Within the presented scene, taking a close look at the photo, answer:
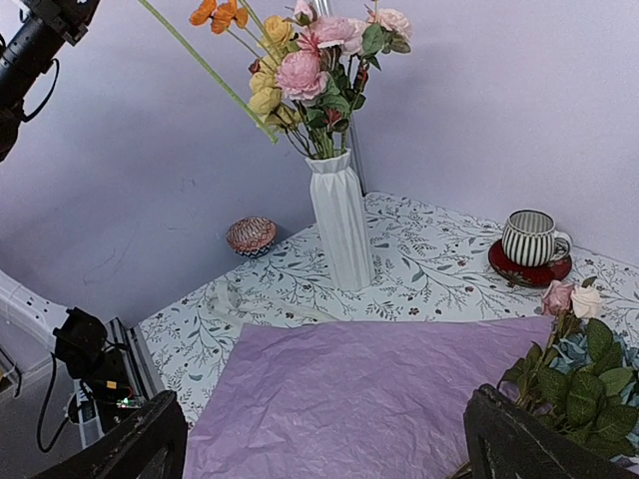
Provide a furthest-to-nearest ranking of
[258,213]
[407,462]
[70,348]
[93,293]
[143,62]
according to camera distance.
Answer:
[258,213], [93,293], [143,62], [70,348], [407,462]

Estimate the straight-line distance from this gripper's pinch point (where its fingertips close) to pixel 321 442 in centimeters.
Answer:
32.0

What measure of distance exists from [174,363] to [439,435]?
1.394ft

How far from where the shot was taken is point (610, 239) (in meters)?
0.468

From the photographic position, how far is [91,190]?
1.866ft

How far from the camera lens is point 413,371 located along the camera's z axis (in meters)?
0.415

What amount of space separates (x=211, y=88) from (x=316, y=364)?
1.920 feet

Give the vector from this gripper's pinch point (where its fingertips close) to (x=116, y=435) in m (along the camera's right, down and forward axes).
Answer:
(-0.052, -0.004, -0.030)

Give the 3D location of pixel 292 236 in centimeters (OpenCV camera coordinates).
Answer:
(-7.5, -0.6, 88.5)

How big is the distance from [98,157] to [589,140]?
2.963ft

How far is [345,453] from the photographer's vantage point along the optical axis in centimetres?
33.3

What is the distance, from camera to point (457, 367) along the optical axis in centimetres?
40.1

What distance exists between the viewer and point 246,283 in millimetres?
679

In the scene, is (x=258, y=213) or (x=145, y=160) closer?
(x=145, y=160)

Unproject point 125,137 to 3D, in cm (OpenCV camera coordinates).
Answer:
(-39.1, -20.2, 58.2)

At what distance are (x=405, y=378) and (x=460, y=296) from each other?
18.2 centimetres

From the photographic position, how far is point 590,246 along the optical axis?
509 mm

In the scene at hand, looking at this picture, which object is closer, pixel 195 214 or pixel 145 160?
pixel 145 160

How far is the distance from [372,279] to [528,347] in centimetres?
29.7

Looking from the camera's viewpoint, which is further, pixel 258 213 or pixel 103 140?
pixel 258 213

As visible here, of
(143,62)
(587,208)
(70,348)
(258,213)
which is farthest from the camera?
(258,213)

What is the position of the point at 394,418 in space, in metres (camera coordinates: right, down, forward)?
(0.088, 0.214, 0.359)

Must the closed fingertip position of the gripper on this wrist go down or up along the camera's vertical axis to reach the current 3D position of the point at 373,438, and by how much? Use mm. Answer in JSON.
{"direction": "down", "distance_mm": 179}

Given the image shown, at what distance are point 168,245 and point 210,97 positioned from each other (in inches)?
13.30

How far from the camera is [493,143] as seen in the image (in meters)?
0.597

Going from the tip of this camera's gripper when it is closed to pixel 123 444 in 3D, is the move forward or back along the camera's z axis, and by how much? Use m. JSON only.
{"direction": "back", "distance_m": 0.032}

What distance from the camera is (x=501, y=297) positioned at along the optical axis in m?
0.487
